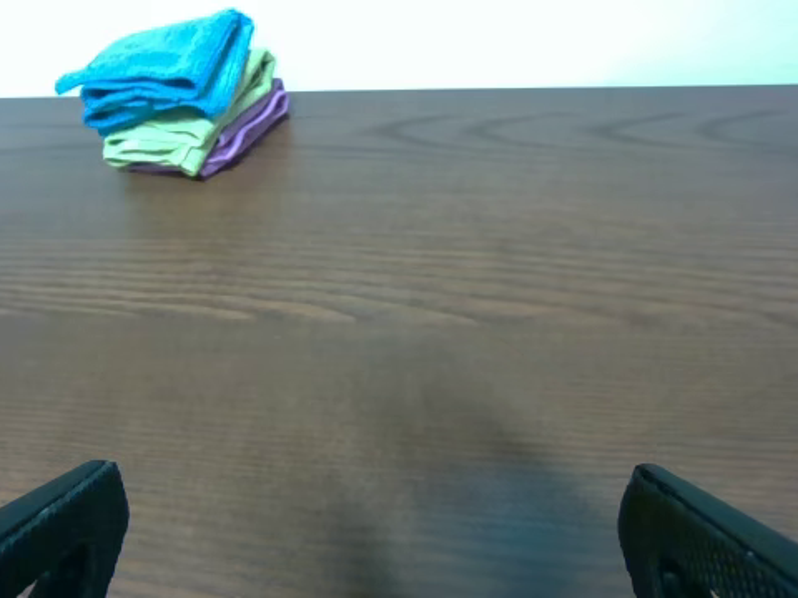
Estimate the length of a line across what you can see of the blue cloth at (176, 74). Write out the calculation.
Actual size ≈ 13.5 cm
Edge pixels: (82, 99), (244, 57)
Size in pixels = √((244 − 82)² + (99 − 57)²) = 167 px
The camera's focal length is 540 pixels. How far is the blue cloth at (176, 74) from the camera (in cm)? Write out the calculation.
Distance = focal length × actual size / size in pixels = 540 × 13.5 / 167 = 43.7 cm
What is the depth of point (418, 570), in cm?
21.8
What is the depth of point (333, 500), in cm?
24.3
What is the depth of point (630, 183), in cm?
42.4
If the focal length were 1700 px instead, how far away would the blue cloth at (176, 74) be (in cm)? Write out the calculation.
Distance = focal length × actual size / size in pixels = 1700 × 13.5 / 167 = 137.4 cm
